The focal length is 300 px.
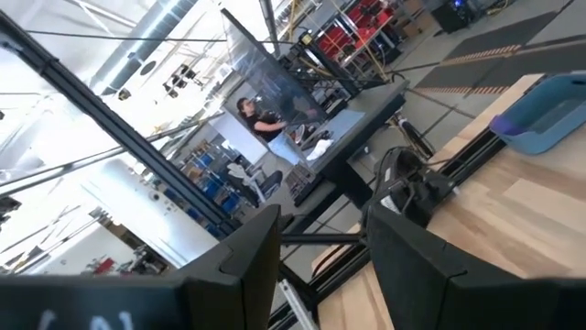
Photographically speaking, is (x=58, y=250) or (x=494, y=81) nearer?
(x=494, y=81)

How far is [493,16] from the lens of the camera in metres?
4.293

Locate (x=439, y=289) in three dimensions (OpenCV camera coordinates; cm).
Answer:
(3.1, 2.6, 6.4)

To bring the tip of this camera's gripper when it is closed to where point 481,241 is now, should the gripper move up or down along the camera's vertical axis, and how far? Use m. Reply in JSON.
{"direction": "down", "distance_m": 0.107}

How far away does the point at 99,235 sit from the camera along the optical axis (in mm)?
4344

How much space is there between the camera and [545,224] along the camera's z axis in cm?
44.4

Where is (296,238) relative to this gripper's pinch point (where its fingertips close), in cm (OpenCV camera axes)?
(-1.3, 14.8, 59.7)

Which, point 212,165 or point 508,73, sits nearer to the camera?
point 508,73

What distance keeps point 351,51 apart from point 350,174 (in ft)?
14.714

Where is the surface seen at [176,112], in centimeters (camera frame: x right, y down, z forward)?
(-184.6, -85.7, 453.0)

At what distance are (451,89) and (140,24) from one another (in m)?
3.833

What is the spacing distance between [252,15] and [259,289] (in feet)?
16.608

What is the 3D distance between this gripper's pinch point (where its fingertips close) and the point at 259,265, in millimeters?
38

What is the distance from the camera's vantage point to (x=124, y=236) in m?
4.509

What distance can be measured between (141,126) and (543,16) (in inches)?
206.94

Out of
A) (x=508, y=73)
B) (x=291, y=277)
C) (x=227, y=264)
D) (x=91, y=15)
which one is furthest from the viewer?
(x=91, y=15)

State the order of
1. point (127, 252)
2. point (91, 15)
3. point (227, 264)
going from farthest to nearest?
point (127, 252)
point (91, 15)
point (227, 264)

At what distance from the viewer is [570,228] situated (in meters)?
0.411

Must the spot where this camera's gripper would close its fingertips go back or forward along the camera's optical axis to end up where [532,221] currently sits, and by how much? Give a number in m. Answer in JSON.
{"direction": "forward", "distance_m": 0.353}

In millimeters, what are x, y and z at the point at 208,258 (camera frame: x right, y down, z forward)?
(-20, 20, 67)

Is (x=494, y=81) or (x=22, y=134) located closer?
(x=494, y=81)

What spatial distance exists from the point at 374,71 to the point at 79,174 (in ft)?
15.409

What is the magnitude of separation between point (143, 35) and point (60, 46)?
0.847m

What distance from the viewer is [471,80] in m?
3.352

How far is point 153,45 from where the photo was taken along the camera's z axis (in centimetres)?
358.5

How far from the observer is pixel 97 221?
4358mm

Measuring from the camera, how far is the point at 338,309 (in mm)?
656
